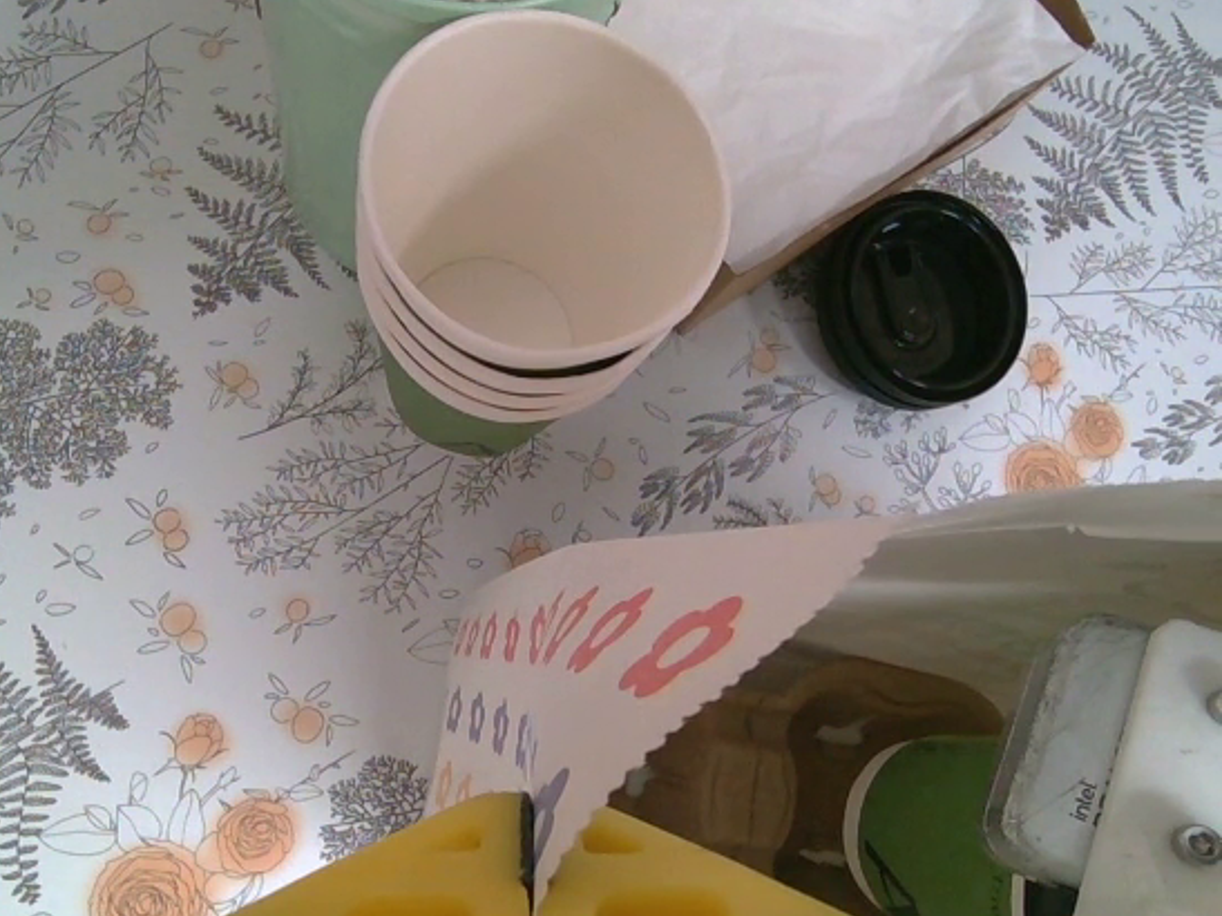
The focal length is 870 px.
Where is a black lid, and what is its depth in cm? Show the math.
Location: (921, 298)
Edge pixels: (902, 196), (940, 404)
Span in the image = √((940 − 902)² + (404 − 196)²) = 211 px
Actual span ≈ 8.8 cm
Depth = focal length × actual span ÷ span in the image = 870 × 8.8 ÷ 211 = 36.3 cm
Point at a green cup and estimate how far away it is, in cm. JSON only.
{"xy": [336, 34], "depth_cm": 22.4}
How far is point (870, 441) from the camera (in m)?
0.381
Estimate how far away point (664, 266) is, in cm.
22.6
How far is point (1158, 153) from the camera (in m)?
0.435
